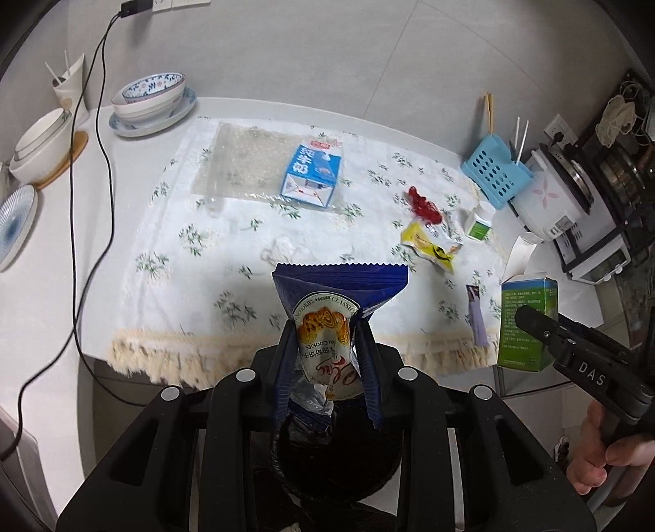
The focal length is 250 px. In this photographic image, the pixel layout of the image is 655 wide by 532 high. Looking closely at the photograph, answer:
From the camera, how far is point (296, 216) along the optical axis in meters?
0.329

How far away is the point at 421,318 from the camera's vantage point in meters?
0.303

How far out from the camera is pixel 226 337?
0.765ft

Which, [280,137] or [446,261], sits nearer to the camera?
[446,261]

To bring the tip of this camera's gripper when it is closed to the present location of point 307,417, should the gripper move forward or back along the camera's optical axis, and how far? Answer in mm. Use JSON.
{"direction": "back", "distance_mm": 20}

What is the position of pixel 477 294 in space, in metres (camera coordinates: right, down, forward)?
(0.243, 0.041, 0.348)

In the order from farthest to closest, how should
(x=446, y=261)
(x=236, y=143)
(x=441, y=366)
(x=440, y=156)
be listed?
(x=440, y=156)
(x=236, y=143)
(x=446, y=261)
(x=441, y=366)

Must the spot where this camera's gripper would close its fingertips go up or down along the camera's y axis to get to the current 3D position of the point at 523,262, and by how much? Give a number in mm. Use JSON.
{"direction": "up", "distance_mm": 41}

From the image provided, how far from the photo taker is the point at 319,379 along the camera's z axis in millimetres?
105

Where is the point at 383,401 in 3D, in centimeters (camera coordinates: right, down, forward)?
(1.7, 3.9, 6.6)

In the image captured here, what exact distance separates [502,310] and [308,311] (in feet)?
0.575

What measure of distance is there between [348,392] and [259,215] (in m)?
0.263

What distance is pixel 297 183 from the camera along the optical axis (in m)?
0.301

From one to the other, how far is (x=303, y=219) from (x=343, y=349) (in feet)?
0.818

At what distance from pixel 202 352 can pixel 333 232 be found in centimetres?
21.8

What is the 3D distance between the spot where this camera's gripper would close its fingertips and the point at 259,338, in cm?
13.5

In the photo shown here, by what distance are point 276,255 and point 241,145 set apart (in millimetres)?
217

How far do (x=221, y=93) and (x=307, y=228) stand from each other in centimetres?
41.1

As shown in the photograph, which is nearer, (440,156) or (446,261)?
(446,261)

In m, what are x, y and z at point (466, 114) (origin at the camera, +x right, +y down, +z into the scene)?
(0.354, -0.387, 0.469)

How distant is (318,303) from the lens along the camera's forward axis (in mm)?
109

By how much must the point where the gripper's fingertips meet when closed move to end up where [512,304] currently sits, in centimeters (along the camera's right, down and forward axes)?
(15.7, -0.6, 3.6)

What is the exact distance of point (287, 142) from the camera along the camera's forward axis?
395 mm

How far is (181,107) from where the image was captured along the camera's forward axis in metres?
0.349

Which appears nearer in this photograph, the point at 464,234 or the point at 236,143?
the point at 236,143

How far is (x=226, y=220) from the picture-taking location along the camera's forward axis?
0.297m

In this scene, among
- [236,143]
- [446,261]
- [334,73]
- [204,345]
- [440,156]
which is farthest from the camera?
[440,156]
